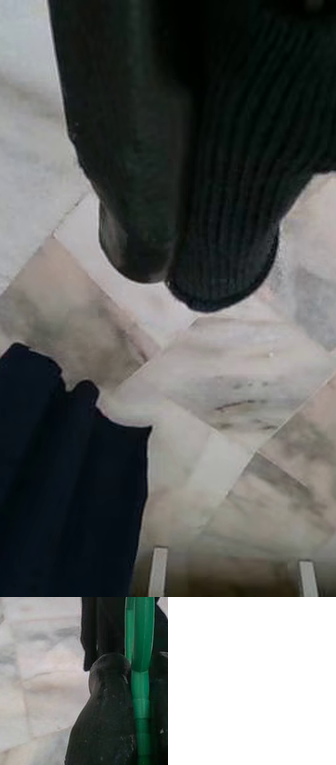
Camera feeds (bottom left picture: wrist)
Tell me the distance between the surface at (139,725) and the green bar located at (140,639). Use centimeters. 2.5
Tell me the distance between the surface at (30,666) and the surface at (140,732). Use centimeters. 82.8
Tell me the distance between the surface at (38,607) and the surface at (146,734). Use centimeters. 94.0
Tell me the distance between the surface at (144,628) and the surface at (136,605). Use centimeters. 0.7
How much distance separates the camera from the green bar located at (140,639)? Use centimeters. 7.1
Given 3.3 cm, is the surface at (146,734) nearer the camera than that? no
Compared to the surface at (136,605), how much farther from the lens is the surface at (38,607)? Use centimeters. 87.0
